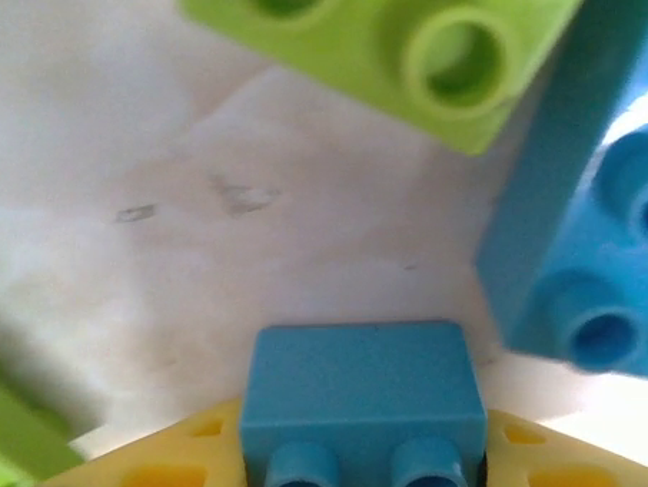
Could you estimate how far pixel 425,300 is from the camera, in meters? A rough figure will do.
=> 0.09 meters
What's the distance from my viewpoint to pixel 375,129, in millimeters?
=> 73 millimeters
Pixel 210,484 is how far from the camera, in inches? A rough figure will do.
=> 3 inches
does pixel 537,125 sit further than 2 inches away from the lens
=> yep
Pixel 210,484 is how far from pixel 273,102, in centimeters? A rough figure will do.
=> 5 centimeters
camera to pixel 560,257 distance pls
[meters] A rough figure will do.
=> 0.06 meters
